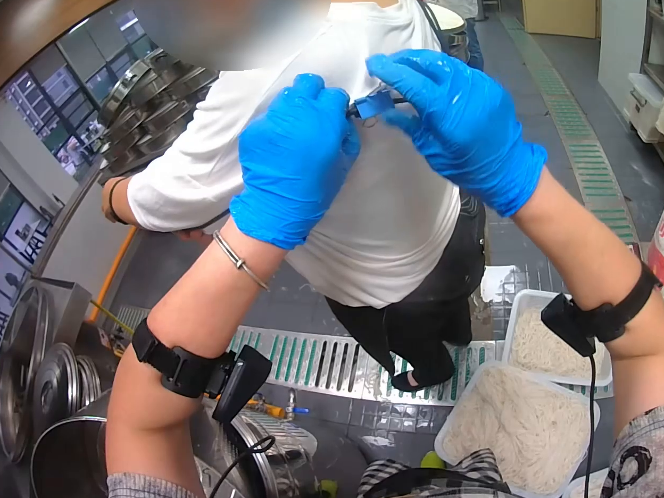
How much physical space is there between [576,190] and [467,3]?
1.42 metres

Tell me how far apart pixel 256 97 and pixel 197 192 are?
0.12m

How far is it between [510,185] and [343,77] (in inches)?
6.01

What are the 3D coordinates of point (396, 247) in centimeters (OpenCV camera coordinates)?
(8.8, -0.1, 44.2)

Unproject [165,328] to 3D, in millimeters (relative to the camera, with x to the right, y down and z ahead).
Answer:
(-121, 57, 210)

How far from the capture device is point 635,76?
3.679 feet

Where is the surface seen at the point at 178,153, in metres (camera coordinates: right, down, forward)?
(-0.164, -0.098, 0.308)

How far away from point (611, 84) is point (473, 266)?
2328 millimetres

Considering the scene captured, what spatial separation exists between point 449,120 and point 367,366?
4.574 ft

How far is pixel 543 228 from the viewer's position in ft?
0.67

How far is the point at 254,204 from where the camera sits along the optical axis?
21.9 centimetres

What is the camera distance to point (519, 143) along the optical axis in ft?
0.66

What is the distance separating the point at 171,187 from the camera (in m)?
0.31

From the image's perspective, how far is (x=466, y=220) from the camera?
50.5 centimetres

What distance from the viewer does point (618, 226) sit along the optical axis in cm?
127.0

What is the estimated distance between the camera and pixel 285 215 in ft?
0.71

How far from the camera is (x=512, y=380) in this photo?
0.99m

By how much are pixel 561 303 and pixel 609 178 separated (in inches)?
74.95
